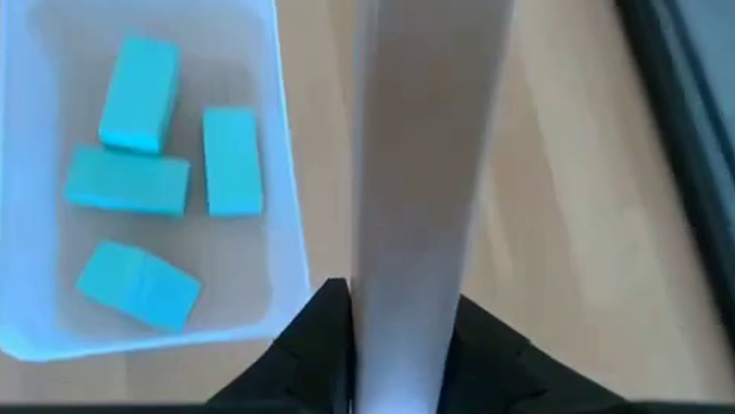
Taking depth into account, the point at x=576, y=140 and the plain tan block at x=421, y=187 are 35.6 cm apart.
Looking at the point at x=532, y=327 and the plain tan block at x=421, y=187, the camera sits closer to the plain tan block at x=421, y=187.
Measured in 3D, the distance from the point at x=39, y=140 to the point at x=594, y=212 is 35.5 cm.
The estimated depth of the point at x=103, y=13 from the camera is 26.0 cm.
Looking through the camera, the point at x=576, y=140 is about 38.4 cm away.
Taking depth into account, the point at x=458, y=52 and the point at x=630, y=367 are 34.3 cm apart.
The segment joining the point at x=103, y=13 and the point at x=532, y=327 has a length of 31.2 cm.
